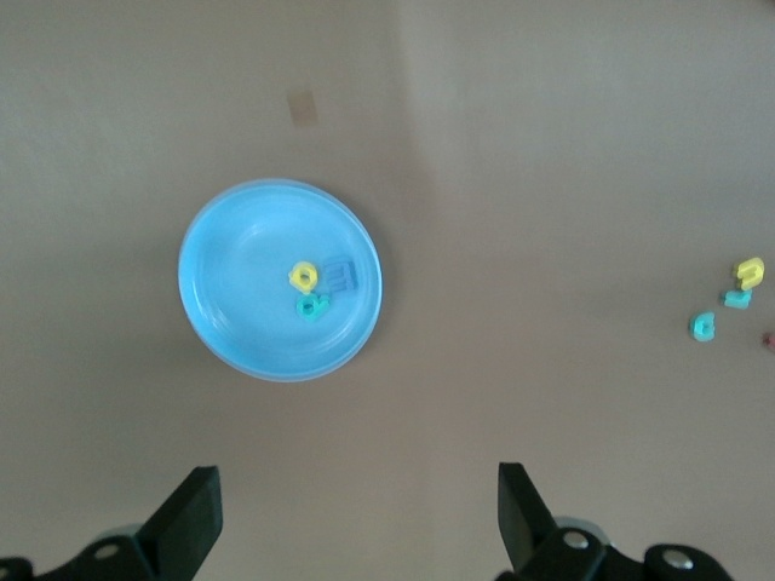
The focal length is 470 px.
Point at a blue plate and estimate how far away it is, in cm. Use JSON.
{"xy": [273, 332], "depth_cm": 48.8}
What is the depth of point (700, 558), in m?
0.093
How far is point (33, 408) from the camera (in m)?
0.520
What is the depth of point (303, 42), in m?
0.421
